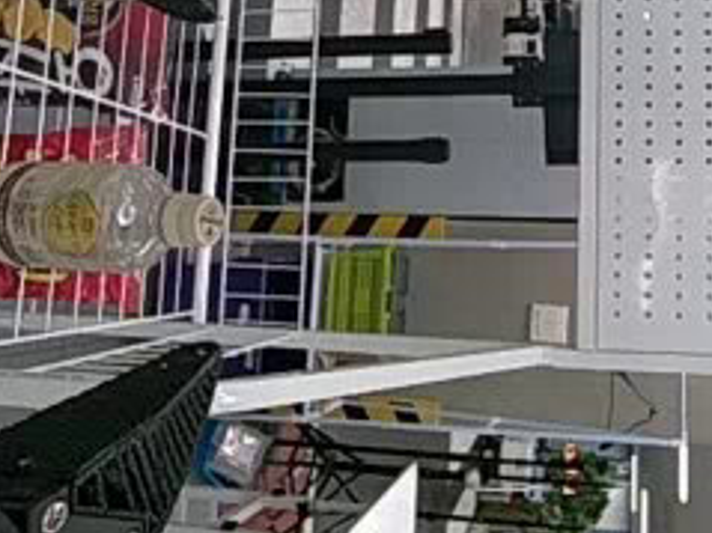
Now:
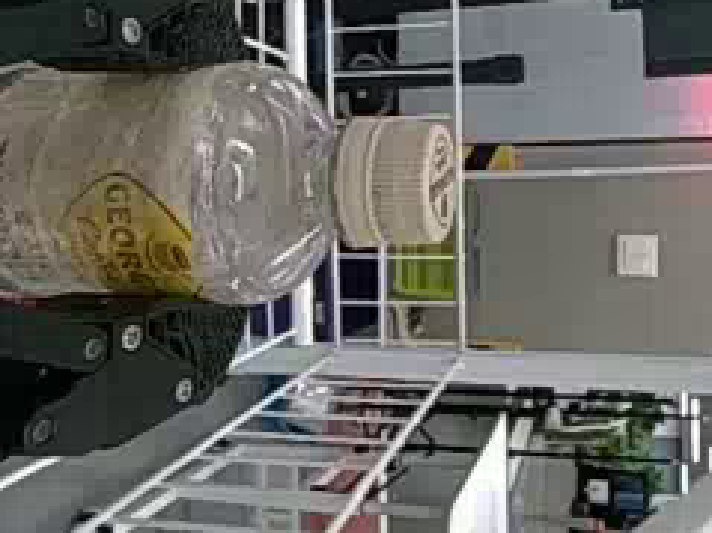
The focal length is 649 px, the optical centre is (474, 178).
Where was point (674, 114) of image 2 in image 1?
hidden
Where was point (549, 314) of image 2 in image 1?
hidden
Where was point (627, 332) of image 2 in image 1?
[537, 394]
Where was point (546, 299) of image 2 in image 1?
hidden
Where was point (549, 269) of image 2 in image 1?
[470, 333]
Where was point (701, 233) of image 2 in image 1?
hidden
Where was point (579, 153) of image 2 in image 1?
[503, 228]
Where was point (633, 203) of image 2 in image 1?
[547, 276]
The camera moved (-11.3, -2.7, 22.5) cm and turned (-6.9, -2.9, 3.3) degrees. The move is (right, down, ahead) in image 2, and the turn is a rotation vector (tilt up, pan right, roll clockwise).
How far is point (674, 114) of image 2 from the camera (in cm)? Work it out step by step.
Match in image 1: hidden, so can't triangulate
Depth by eye ≈ 193.0 cm
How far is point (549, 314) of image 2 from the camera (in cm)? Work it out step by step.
Match in image 1: hidden, so can't triangulate
Depth by eye ≈ 198.7 cm
